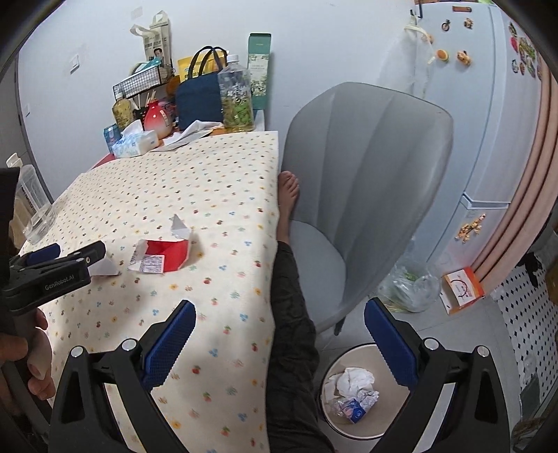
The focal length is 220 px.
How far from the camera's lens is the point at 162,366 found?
0.07 meters

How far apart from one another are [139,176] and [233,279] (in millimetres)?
376

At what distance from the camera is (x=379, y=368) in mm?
488

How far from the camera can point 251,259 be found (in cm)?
22.5

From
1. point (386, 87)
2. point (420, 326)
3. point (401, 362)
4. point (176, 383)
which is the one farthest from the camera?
point (420, 326)

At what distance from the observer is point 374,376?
518 millimetres

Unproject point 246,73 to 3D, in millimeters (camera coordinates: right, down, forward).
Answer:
(-84, -430, 431)

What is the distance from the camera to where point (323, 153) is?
56.8 centimetres

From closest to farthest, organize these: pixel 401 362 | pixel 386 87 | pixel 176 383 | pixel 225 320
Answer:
1. pixel 401 362
2. pixel 176 383
3. pixel 225 320
4. pixel 386 87

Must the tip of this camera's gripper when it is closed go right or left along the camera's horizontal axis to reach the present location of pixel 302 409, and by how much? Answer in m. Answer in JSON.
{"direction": "right", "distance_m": 0.031}

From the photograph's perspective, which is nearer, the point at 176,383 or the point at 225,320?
the point at 176,383

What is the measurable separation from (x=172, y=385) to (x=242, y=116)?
591mm

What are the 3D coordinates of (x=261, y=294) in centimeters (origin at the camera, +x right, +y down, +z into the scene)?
(-1.7, 5.6, 20.9)

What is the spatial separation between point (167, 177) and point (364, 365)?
0.71m

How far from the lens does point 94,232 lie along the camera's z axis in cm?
26.7

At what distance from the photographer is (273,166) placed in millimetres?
399

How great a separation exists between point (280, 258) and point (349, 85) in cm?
52.0

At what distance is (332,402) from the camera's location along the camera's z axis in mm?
501

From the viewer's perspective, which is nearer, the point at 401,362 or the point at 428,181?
the point at 401,362

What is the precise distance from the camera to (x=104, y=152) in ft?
2.88

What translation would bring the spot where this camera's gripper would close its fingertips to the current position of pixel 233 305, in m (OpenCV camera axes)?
(-0.042, 0.024, 0.057)

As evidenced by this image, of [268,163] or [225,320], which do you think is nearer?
[225,320]

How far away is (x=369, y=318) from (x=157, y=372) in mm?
104

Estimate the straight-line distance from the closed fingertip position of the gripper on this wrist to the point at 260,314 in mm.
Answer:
75

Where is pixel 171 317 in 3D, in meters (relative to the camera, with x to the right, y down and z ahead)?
(-0.050, 0.037, 0.086)

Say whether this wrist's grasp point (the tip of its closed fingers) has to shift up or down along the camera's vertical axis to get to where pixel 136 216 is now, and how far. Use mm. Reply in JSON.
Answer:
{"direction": "up", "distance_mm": 72}

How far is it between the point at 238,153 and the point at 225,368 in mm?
404
